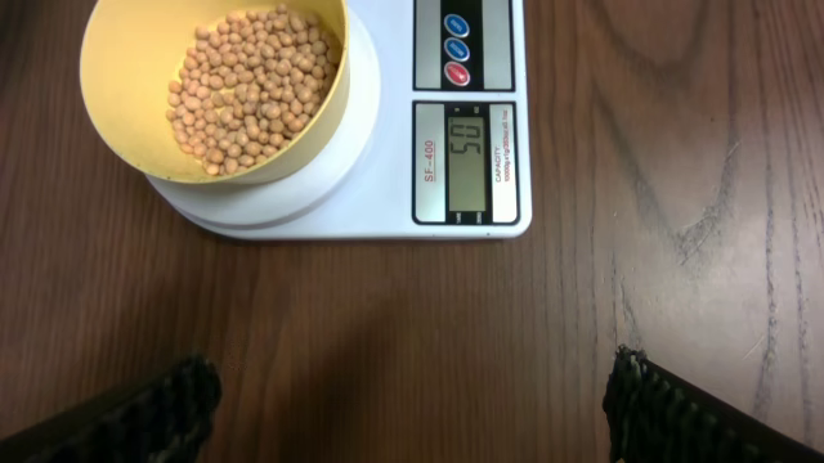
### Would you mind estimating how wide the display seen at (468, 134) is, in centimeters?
1.8

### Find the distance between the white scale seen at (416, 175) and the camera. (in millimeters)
216

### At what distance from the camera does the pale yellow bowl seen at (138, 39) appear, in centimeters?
19.5

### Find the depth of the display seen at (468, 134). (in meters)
0.220

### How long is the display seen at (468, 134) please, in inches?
2.0

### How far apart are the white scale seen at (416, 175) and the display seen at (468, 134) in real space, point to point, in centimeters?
3.5

